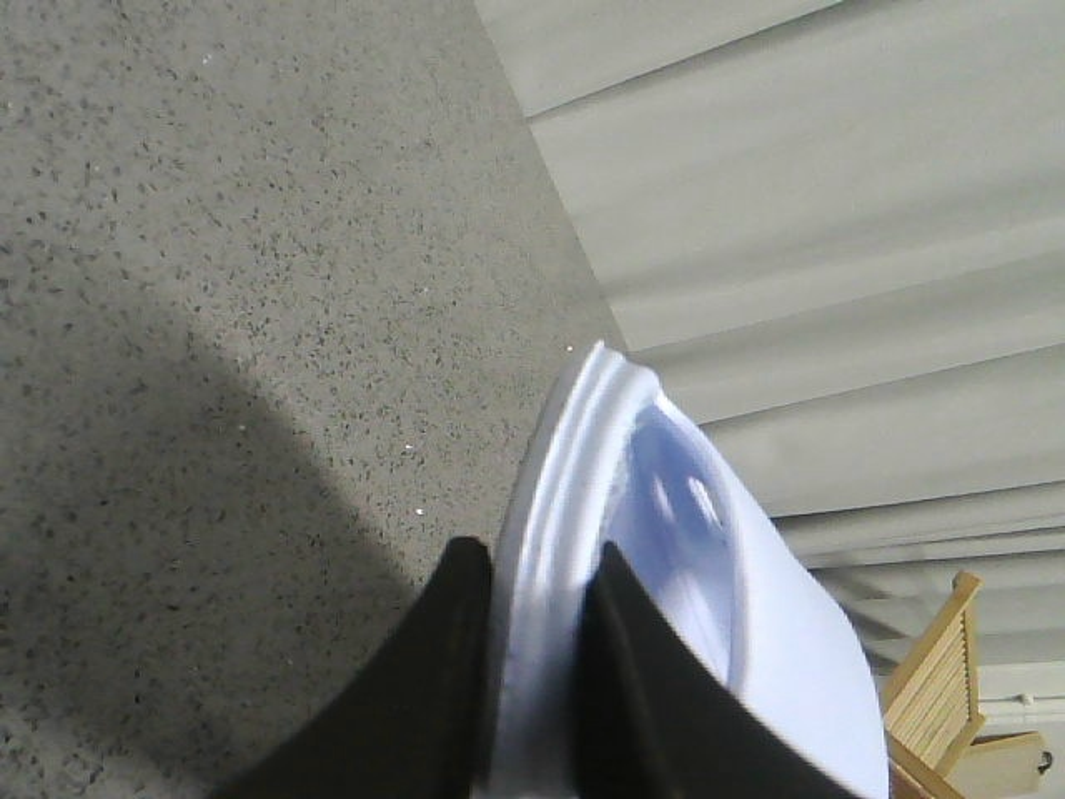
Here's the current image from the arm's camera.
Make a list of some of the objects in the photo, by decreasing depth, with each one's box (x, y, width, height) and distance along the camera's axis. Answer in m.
1. wooden frame: [880, 571, 105, 206], 1.000 m
2. white curtain: [478, 0, 587, 663], 0.651 m

